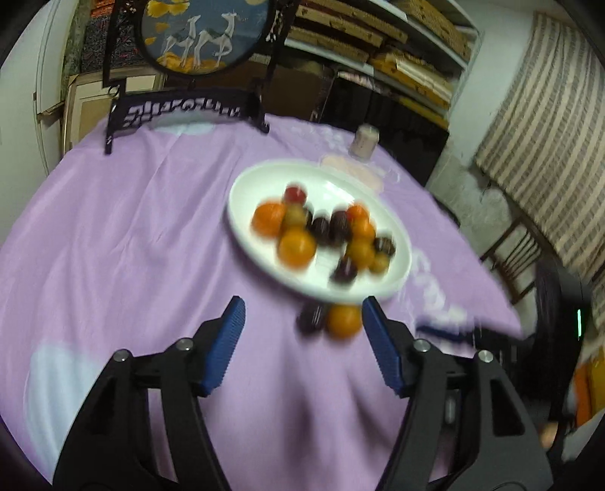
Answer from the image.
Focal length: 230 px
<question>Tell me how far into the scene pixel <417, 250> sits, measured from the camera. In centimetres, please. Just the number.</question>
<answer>37.1</answer>
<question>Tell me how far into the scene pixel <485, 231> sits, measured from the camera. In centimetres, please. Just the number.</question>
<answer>120.9</answer>
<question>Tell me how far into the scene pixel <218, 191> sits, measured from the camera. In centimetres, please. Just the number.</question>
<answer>30.6</answer>
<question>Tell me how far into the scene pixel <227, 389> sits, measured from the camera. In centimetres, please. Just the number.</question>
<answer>14.6</answer>
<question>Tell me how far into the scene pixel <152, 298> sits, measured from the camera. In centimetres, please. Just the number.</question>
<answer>17.3</answer>
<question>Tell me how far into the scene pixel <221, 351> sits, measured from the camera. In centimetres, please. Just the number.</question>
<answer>8.1</answer>
